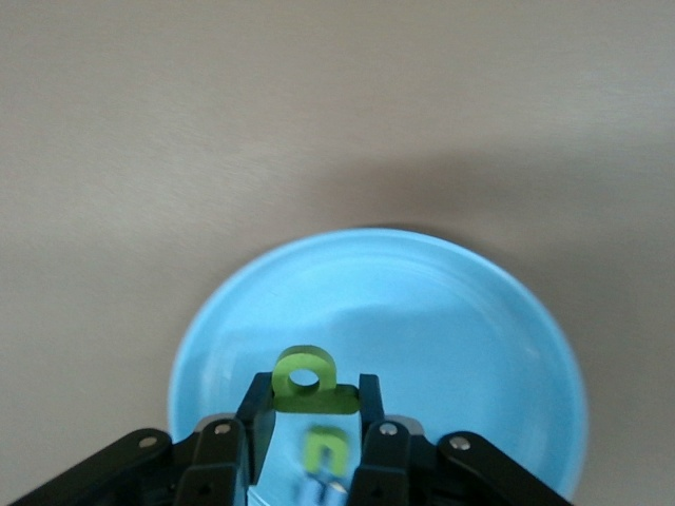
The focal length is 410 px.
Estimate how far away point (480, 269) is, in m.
0.184
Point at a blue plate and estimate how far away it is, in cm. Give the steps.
Location: (406, 308)
Endpoints: (193, 321), (580, 377)
Apparent size = √((580 − 193)² + (377 − 321)²) = 391 px
Actual size ≈ 18.0 cm
Distance from the camera = focal length × actual size ÷ apparent size = 410 × 18.0 ÷ 391 = 18.9 cm
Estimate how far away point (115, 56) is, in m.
0.200
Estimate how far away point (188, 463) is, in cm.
10.8
